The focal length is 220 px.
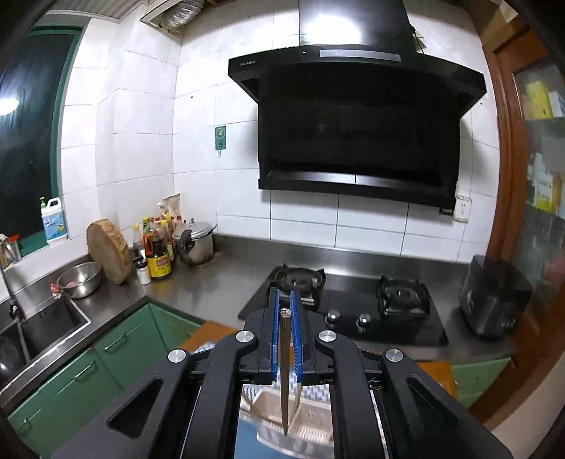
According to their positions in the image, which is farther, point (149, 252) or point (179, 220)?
point (179, 220)

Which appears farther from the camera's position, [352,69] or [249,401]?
[352,69]

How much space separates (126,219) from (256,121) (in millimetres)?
827

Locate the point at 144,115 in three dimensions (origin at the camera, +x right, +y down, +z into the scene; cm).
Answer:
(-74.4, -68.0, 86.5)

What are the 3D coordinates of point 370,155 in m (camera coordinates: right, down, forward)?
(0.350, -0.337, 0.762)

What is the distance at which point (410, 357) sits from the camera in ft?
1.62

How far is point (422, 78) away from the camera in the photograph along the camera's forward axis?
0.43 metres

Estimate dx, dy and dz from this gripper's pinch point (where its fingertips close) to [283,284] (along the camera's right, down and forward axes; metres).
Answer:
(0.006, 0.135, 0.700)

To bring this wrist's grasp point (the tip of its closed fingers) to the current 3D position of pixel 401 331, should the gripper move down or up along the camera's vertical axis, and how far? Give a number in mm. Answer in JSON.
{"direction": "down", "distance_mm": 269}

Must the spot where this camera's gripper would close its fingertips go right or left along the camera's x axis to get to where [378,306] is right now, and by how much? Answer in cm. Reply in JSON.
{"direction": "right", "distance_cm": 37.2}

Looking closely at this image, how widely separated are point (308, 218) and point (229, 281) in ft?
1.53

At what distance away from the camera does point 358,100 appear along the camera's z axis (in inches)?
27.10

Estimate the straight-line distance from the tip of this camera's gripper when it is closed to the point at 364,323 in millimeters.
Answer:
631

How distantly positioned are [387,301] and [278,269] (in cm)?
53.4

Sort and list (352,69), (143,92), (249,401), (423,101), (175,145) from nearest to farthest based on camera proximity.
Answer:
(249,401), (352,69), (423,101), (143,92), (175,145)

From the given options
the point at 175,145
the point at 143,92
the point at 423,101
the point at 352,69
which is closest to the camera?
the point at 352,69

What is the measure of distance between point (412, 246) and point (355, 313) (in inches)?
18.03

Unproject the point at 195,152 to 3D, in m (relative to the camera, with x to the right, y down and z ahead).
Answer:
(-0.490, -0.501, 1.097)

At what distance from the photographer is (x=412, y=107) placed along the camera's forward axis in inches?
24.55

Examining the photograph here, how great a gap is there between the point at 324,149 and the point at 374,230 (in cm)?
42.5

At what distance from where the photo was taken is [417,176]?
28.98 inches

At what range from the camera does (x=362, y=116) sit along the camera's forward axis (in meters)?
0.72

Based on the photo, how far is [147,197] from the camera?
102.6 centimetres

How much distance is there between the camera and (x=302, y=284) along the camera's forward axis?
84.0 cm

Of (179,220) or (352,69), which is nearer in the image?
(352,69)

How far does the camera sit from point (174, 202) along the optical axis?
3.913ft

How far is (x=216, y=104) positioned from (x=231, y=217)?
640 mm
